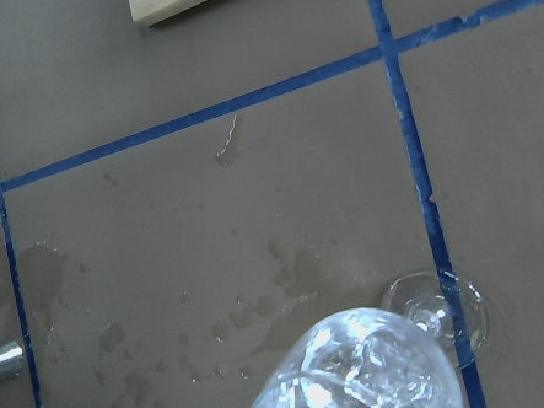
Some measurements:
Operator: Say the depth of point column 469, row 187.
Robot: 36.3 cm
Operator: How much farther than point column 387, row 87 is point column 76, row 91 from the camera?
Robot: 12.3 cm
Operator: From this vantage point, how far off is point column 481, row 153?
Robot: 35.8 cm
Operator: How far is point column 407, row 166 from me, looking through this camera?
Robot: 37.9 cm
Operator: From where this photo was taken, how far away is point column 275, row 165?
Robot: 42.2 cm
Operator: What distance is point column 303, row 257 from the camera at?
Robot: 41.7 cm
